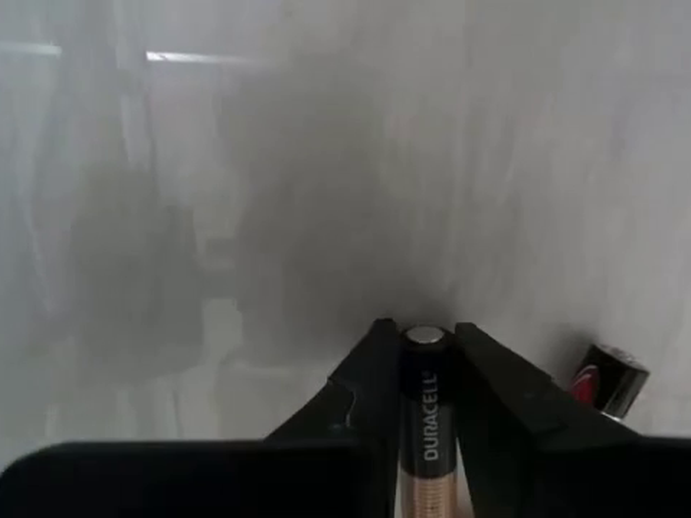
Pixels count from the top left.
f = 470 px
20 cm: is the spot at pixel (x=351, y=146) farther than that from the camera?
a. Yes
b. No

b

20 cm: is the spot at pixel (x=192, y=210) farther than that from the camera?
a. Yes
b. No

b

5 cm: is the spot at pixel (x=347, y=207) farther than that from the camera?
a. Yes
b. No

a

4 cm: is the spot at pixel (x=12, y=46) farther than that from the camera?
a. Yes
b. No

a

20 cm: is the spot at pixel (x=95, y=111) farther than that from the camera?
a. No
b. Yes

a

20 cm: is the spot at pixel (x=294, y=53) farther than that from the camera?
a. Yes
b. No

b

